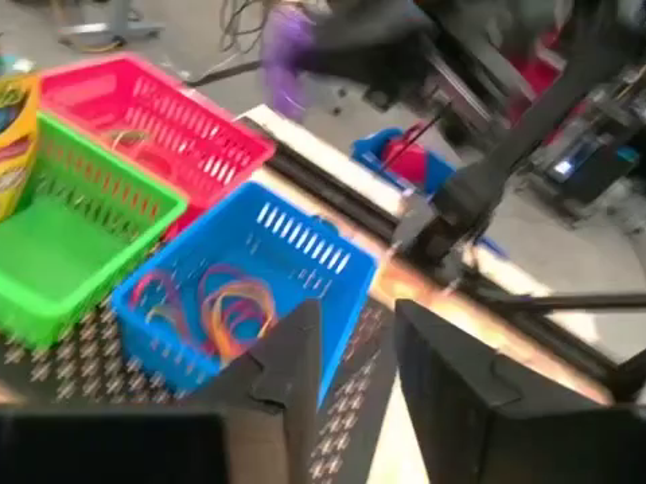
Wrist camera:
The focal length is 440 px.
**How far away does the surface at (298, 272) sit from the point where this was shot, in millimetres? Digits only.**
336

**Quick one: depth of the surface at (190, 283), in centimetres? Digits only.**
28.7

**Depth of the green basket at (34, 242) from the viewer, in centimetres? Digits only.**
26.5

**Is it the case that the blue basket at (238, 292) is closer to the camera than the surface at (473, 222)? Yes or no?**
Yes

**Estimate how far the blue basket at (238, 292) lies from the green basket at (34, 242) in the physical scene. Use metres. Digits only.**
0.130

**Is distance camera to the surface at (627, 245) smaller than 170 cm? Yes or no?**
No

